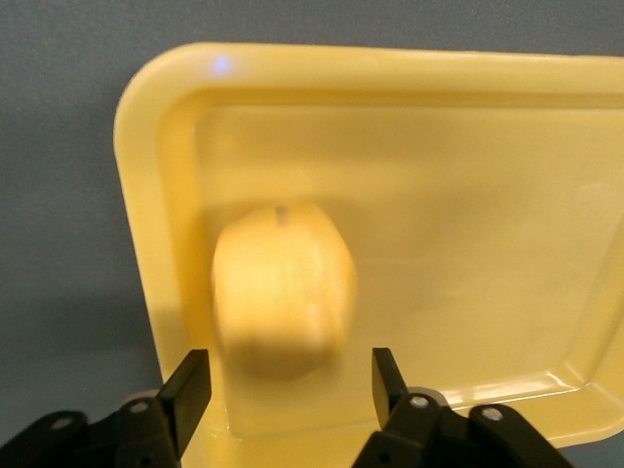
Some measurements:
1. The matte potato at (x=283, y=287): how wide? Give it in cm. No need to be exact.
About 6 cm across.
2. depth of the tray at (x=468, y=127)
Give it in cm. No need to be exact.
Roughly 18 cm from the viewpoint.
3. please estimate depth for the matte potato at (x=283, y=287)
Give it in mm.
Somewhere near 155 mm.
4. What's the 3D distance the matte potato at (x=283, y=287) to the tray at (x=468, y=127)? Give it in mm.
About 116 mm apart.
